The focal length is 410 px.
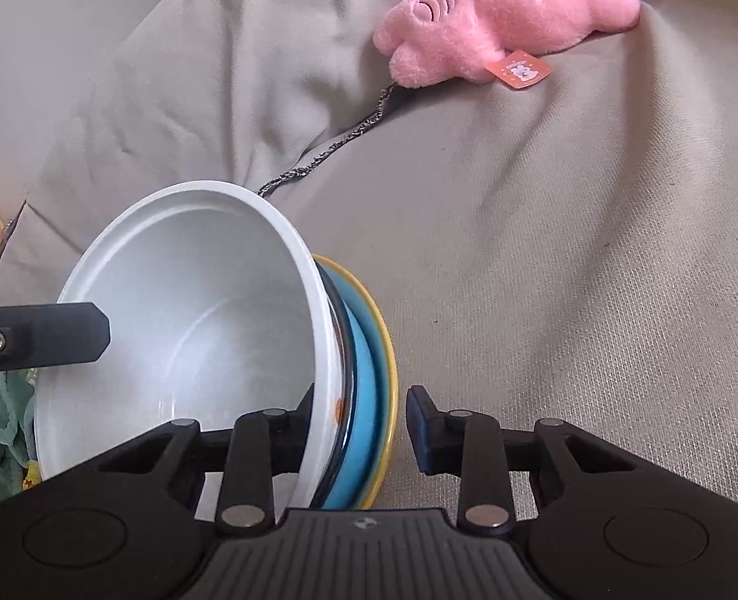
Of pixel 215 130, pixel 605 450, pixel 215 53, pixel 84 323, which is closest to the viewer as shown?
pixel 605 450

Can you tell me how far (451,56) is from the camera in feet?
1.012

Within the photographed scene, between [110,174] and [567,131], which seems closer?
[567,131]

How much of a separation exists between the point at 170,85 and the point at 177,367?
1.304 feet

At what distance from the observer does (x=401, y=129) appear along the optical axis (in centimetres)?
35.6

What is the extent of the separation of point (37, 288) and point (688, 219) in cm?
89.8

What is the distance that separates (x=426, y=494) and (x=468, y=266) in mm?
117

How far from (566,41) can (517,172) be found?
0.165 meters

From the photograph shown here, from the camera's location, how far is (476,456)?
7.7 centimetres

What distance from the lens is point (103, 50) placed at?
532 mm

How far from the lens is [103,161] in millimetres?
455

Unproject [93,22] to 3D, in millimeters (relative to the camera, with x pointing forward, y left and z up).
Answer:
(490, 493, 495)

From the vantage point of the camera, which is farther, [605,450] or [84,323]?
[84,323]

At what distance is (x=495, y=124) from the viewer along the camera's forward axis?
0.877ft

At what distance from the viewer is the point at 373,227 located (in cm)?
29.0

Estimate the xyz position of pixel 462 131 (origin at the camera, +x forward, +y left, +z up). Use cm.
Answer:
(29.0, -7.1, 12.7)

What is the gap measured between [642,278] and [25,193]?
1.089m

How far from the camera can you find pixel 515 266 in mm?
195

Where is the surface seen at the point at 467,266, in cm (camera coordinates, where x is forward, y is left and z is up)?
(21.6, -5.2, 1.8)

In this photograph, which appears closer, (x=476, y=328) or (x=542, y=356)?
(x=542, y=356)

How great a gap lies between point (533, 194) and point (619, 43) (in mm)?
186

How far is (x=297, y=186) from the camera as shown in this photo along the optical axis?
0.421 metres

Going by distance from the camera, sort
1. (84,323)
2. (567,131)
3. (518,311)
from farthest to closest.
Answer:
(567,131) → (518,311) → (84,323)
